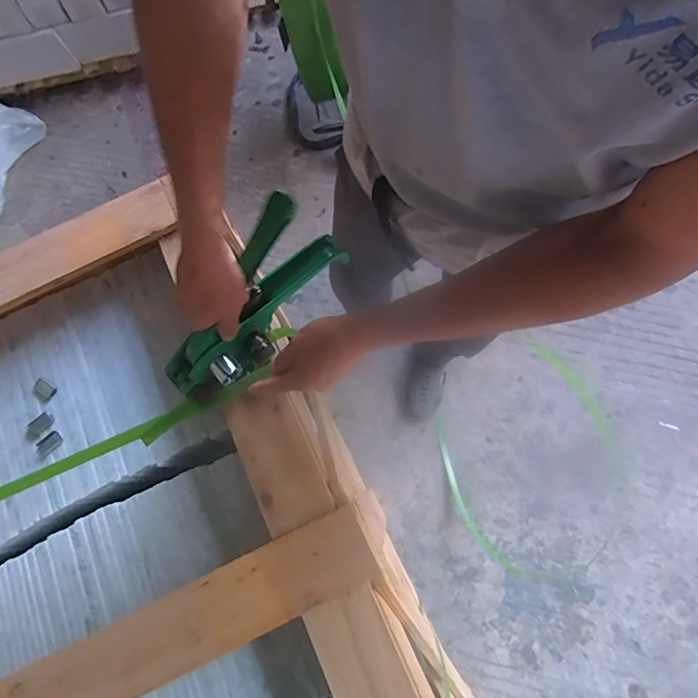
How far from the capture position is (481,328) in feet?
1.337

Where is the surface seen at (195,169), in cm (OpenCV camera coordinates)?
(-13.2, -15.5, 40.2)

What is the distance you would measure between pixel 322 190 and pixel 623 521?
1.330 meters

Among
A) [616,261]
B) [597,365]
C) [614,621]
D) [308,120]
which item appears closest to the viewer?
[616,261]

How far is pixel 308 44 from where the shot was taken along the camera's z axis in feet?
4.030

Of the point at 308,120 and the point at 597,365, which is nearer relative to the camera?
the point at 597,365

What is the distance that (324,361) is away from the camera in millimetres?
455

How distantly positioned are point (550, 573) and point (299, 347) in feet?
3.721

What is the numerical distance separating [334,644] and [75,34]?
2.087 m

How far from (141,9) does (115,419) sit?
0.494 m

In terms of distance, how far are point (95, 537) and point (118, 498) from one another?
5.4cm

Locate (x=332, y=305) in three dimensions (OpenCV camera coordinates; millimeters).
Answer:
(-49, -130, 1380)

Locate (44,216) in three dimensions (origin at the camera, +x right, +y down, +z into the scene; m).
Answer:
(-1.113, -0.486, 1.701)

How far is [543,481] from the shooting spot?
1.310 metres

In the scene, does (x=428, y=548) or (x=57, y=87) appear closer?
(x=428, y=548)

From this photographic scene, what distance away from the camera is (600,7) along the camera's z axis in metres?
0.202

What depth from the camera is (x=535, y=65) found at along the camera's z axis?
249mm

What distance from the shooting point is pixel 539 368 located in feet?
4.484

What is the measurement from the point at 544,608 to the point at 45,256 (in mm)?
1354

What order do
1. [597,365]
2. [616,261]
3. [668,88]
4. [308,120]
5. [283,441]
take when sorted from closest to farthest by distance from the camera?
[668,88] < [616,261] < [283,441] < [597,365] < [308,120]

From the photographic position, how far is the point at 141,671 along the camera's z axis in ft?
1.595

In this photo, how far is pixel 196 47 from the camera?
0.370 meters

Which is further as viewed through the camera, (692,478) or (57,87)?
(57,87)
